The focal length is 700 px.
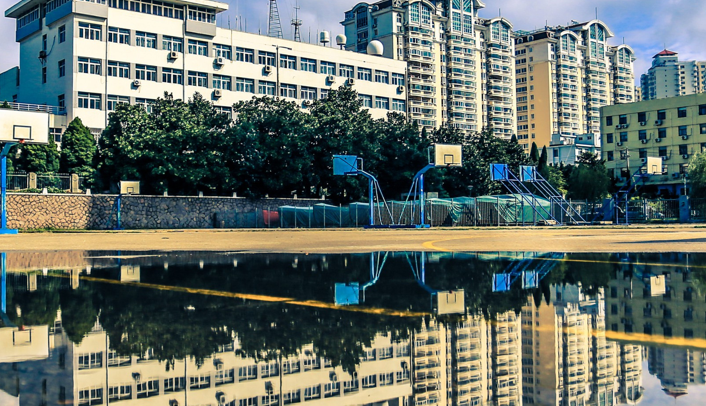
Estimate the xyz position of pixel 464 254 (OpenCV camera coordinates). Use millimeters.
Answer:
(2133, 1000, 14018)

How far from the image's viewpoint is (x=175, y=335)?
184 inches

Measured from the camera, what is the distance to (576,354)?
13.6 ft

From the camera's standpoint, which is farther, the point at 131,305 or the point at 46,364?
the point at 131,305

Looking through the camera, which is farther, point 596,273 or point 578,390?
point 596,273

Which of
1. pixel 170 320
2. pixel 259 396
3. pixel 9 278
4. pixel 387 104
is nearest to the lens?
pixel 259 396

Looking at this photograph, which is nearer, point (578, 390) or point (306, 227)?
point (578, 390)

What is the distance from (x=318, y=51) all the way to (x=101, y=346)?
6696cm

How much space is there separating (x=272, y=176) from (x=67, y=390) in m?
40.4

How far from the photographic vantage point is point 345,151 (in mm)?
45258

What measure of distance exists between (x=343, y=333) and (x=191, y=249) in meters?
12.5

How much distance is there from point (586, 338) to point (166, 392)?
2.72 meters

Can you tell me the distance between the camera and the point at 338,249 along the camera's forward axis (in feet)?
55.2

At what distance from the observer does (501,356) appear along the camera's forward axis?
13.5ft

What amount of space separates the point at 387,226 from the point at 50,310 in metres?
36.0

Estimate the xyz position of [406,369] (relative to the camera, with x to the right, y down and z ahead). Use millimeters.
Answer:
(270, 874, 3748)

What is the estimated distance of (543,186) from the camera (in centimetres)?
5547

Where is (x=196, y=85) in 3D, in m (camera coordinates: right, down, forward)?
(-13.52, -10.10, 59.18)

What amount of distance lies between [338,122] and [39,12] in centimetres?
2983

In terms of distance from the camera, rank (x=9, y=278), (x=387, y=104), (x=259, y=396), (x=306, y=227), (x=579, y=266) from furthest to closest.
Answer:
(x=387, y=104)
(x=306, y=227)
(x=579, y=266)
(x=9, y=278)
(x=259, y=396)

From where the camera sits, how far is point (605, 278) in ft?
28.6

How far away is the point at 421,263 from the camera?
11429 mm

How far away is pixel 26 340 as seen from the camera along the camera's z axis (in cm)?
444
